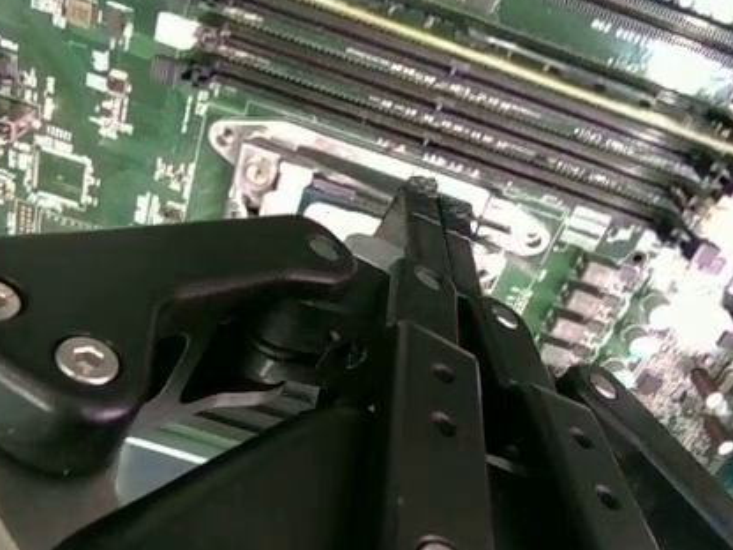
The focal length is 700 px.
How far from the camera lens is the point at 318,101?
0.19 m

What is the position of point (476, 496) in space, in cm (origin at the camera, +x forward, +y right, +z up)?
(7.3, 1.1, -2.3)

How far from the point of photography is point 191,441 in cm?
25.3

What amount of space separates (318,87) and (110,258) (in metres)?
0.12

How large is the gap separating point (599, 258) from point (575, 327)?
2.3 cm

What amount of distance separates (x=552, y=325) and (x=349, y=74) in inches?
3.81

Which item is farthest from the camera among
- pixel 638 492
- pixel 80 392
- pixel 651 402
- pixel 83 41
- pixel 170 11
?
pixel 651 402

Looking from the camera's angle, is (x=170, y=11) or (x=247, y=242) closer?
(x=247, y=242)

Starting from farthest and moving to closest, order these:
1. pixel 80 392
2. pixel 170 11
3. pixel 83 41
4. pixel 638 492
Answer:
1. pixel 83 41
2. pixel 170 11
3. pixel 638 492
4. pixel 80 392

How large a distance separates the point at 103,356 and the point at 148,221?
15.3cm

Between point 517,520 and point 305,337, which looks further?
point 305,337

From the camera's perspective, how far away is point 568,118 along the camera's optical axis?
0.18 meters

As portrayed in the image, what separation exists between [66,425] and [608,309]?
0.598ft

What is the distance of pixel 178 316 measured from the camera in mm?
89

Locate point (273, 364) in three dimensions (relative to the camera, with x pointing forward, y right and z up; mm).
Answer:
(107, -14, -14)

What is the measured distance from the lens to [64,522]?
0.07m

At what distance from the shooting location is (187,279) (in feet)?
0.29

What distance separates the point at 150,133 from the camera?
0.657ft

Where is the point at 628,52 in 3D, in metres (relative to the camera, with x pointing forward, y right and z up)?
(0.178, 0.067, 0.057)

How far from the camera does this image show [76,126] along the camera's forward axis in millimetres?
201

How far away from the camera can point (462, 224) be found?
15.2 cm

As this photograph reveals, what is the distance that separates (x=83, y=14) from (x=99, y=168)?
0.145 ft

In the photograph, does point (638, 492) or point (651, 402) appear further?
point (651, 402)
